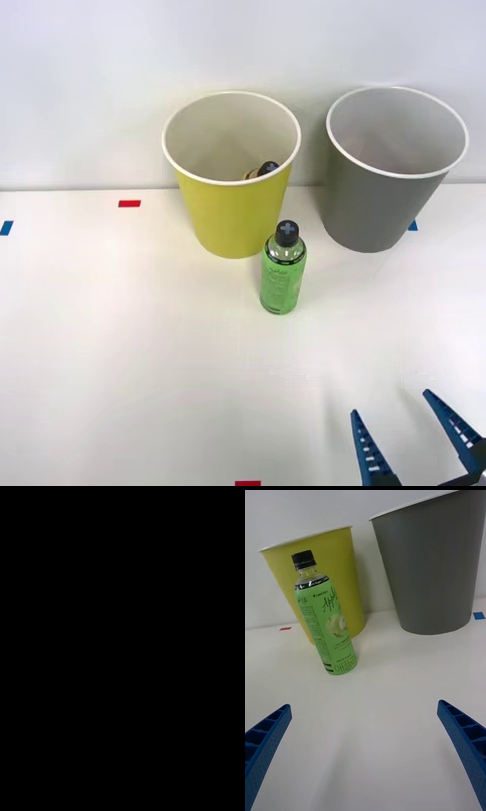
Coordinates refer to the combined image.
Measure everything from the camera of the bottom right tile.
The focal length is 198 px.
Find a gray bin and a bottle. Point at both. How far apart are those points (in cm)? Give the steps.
Gray bin: at (436, 565), depth ≈ 32.6 cm
Bottle: at (326, 626), depth ≈ 30.7 cm
Offset across the image ≈ 20.7 cm
Depth offset = 32.6 − 30.7 = 1.9 cm
Straight-line distance = √(offset across the image² + depth offset²) = √(20.7² + 1.9²) = 20.8 cm
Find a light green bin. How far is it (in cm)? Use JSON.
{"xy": [343, 560], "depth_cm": 39.4}
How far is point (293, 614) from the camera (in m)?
0.654
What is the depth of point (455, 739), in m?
0.119
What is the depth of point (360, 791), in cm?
18.9
